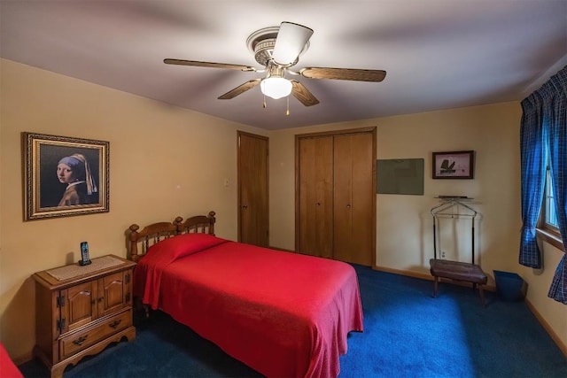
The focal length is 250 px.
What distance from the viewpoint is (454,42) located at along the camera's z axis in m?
1.67

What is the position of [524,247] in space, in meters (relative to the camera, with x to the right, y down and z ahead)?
(2.57, 0.63, 2.66)

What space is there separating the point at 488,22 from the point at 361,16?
77 centimetres

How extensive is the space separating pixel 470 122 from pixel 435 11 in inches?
97.2

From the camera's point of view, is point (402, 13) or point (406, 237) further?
point (406, 237)

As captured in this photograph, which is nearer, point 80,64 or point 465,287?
point 80,64

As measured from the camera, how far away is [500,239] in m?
3.15

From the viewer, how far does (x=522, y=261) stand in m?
2.67

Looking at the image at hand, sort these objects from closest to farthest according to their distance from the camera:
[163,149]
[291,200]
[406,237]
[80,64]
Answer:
[80,64]
[163,149]
[406,237]
[291,200]

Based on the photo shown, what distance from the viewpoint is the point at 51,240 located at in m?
2.14

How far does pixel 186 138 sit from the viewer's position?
327 cm

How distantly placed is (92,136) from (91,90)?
435 mm

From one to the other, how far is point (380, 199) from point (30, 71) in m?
4.14

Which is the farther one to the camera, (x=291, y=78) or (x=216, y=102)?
(x=216, y=102)

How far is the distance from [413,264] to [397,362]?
1.96 m

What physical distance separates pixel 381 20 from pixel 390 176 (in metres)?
2.67

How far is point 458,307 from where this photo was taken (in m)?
2.77

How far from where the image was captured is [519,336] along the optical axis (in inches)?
89.3

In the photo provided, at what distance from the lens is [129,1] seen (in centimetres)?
128

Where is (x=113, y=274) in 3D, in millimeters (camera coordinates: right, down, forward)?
(-1461, 740, 2139)

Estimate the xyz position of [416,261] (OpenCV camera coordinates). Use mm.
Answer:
(1935, 1054, 3604)

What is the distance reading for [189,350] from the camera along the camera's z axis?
6.95 feet

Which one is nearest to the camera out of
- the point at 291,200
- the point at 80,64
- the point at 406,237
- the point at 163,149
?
the point at 80,64
